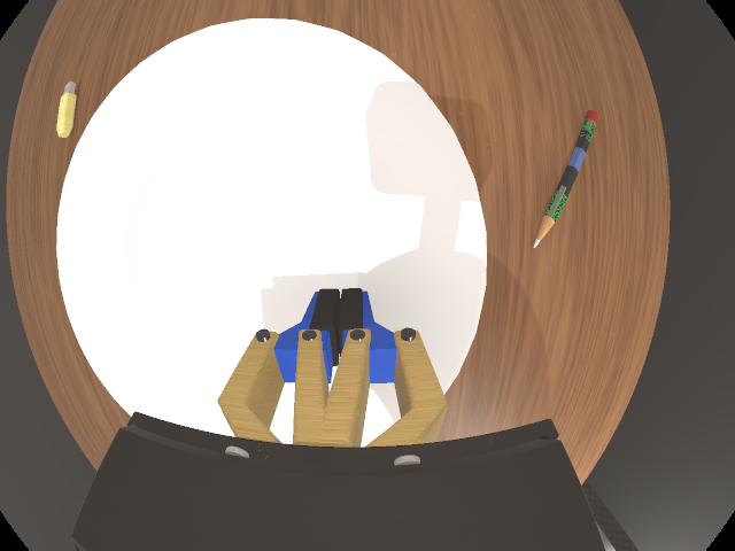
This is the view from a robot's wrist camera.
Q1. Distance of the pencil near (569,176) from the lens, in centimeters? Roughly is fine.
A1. 11 cm

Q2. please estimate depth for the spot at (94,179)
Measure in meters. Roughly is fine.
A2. 0.09 m

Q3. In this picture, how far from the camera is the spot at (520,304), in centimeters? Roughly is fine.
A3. 13 cm

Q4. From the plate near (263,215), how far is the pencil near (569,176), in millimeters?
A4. 156 mm

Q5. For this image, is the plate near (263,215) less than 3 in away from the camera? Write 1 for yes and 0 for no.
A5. 0

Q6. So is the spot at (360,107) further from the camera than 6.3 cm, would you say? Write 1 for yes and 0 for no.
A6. 1

